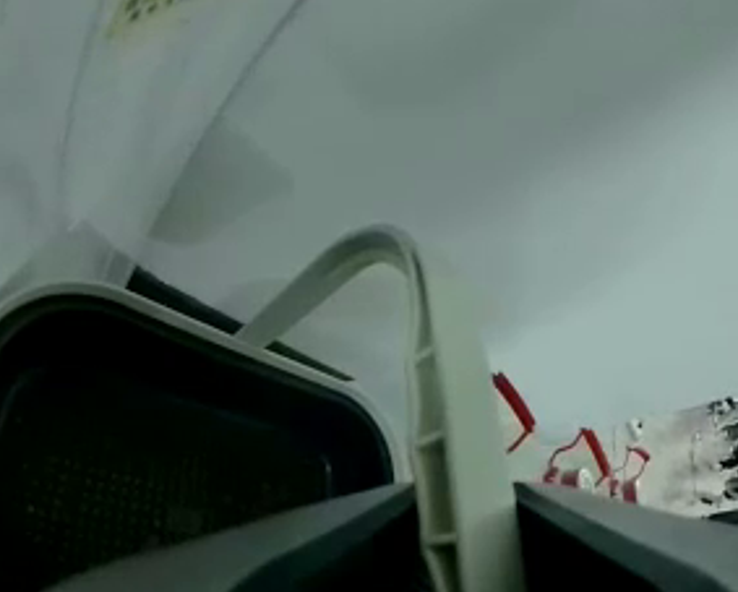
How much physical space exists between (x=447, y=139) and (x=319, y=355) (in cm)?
50.9

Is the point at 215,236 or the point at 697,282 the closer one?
the point at 697,282

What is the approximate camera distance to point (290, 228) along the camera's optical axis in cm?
46.0

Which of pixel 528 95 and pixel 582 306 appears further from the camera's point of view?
pixel 582 306

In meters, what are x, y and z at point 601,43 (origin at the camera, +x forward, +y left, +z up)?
(0.217, -0.157, 0.184)

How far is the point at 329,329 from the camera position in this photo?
648mm

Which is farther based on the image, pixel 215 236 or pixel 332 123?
pixel 215 236

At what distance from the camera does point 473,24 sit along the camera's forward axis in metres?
0.24

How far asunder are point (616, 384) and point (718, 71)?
56.9 centimetres

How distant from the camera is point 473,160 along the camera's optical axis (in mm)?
330

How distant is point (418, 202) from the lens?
38.5 cm

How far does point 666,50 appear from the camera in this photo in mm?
202

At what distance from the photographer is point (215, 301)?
2.101 ft

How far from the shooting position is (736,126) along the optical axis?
22.0cm

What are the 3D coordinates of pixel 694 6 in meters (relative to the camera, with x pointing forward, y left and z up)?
(0.170, -0.211, 0.204)

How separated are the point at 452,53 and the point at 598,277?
0.30 meters

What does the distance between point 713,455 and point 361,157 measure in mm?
5405
